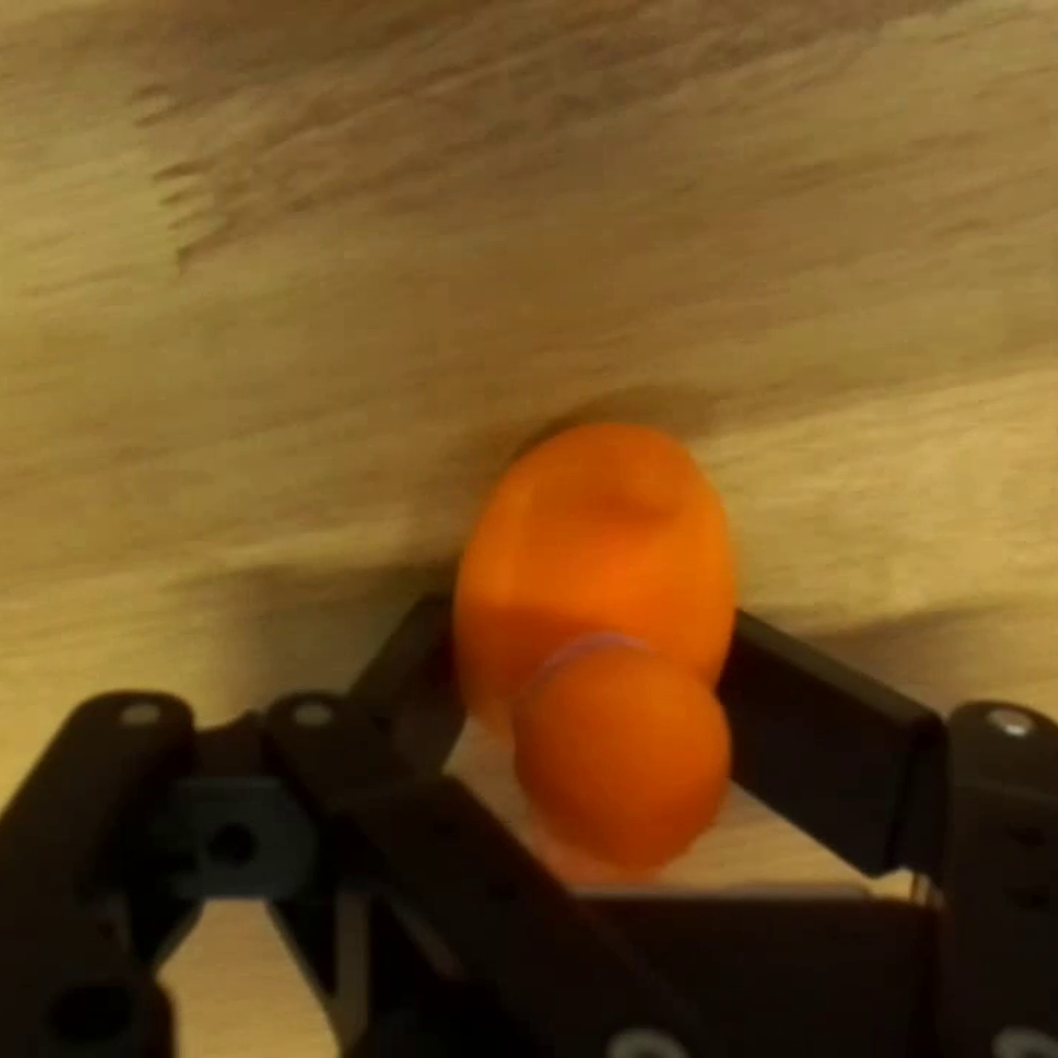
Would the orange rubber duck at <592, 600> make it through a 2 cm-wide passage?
No
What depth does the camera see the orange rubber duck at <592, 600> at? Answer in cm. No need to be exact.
14
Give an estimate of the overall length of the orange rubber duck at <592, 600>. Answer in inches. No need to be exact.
2
